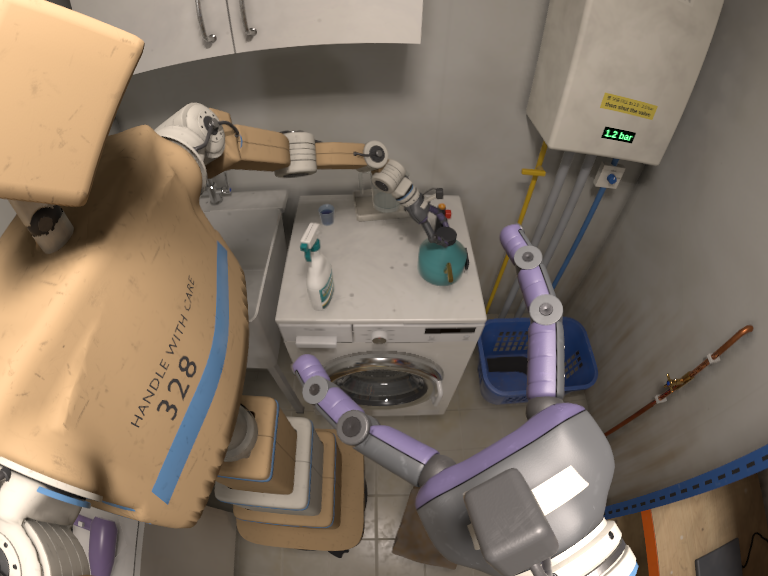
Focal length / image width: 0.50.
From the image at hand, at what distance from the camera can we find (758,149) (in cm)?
66.2

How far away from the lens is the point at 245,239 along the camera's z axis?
1.413 metres

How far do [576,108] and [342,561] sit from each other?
1824 millimetres

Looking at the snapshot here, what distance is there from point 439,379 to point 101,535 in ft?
3.770

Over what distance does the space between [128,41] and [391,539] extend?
1718 millimetres

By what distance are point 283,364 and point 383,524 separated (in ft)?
3.039

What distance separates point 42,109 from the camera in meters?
0.141

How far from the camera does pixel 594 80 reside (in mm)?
790

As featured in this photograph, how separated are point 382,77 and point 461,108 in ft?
0.907

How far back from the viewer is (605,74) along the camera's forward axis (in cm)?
77.1

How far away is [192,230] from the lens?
433 millimetres

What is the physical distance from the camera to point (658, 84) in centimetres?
76.2

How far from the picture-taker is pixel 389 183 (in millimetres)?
882

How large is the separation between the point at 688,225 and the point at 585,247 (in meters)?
0.627

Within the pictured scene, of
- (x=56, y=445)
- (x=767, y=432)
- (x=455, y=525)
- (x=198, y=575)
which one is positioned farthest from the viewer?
(x=198, y=575)

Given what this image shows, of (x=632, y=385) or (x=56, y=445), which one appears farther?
(x=632, y=385)

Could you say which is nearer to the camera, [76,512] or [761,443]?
[76,512]

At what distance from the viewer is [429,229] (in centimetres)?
96.4

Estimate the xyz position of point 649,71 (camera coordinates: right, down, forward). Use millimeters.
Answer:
(720, -587, 738)

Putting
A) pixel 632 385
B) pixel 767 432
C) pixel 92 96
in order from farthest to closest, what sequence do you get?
pixel 632 385 → pixel 767 432 → pixel 92 96

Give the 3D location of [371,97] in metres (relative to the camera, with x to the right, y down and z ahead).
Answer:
(-0.039, -0.601, 1.098)

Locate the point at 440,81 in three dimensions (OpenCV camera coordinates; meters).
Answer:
(0.175, -0.639, 1.052)

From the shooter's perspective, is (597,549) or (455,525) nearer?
(597,549)
